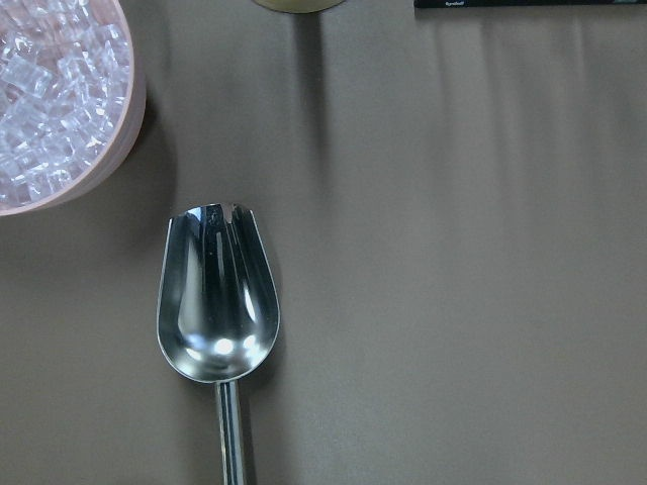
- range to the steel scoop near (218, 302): 38.4 cm.
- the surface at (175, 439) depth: 40.4 cm.
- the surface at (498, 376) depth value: 40.5 cm.
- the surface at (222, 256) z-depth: 39.2 cm.
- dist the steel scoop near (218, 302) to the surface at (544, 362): 28.3 cm.
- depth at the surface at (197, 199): 41.1 cm.
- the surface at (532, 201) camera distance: 40.9 cm.
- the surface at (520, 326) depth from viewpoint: 40.6 cm.
